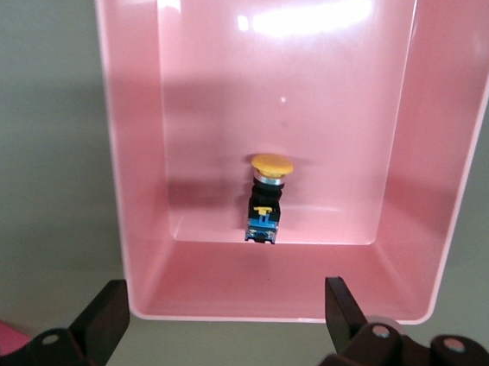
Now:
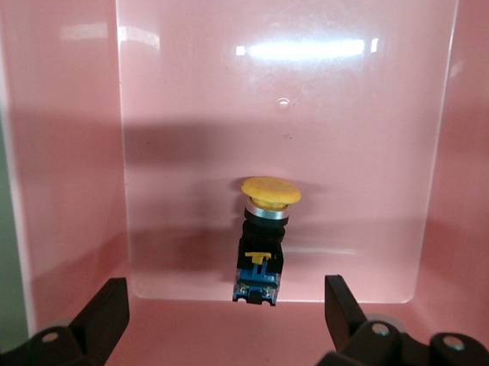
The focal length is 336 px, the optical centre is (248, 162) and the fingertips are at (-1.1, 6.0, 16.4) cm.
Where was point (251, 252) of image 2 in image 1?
[258, 206]
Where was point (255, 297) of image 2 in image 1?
[260, 238]
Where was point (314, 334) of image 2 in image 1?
[302, 264]
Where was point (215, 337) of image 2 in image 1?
[233, 263]
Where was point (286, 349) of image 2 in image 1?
[281, 272]
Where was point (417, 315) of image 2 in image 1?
[377, 252]
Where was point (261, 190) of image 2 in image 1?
[265, 164]
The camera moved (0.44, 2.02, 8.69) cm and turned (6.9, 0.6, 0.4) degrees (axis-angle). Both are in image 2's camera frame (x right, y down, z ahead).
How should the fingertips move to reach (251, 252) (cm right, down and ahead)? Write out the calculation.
Match in image 1: (258, 206)
Lens distortion: small
Without the rotation = (258, 206) rotated by (-6.9, -0.6, -0.4) degrees = (255, 248)
Disparity in x = 255 − 251 = 4 px, too small to triangulate
Depth by eye ≈ 20.9 cm
Right of the camera = (x − centre x) × depth / focal length = (251 − 248) × 20.9 / 336 = 0.2 cm
Down from the camera = (y − centre y) × depth / focal length = (252 − 162) × 20.9 / 336 = 5.6 cm
From the fingertips = (right, down, depth) − fingertips = (0.2, 5.6, 20.9) − (-1.1, 6.0, 16.4) = (1.3, -0.4, 4.5) cm
Between the fingers? no
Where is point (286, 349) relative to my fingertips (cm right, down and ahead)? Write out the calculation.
Match in image 1: (281, 272)
Lens distortion: small
Without the rotation = (281, 272) rotated by (-6.9, -0.6, -0.4) degrees = (280, 318)
Disparity in y = 318 − 349 = -31 px
Pixels from centre = 318 − 162 = 156 px
Depth = (focal length × move down − pixels from centre × move ahead) / disparity = (336 × 2.02 − 156 × 8.69) / (-31) = (678.72 − 1355.64) / (-31) = -676.92 / (-31) = 21.8 cm
Right of the camera ≈ 2.5 cm
Down from the camera ≈ 12.3 cm
From the fingertips = (right, down, depth) − fingertips = (2.5, 12.3, 21.8) − (-1.1, 6.0, 16.4) = (3.6, 6.3, 5.4) cm
Between the fingers? no
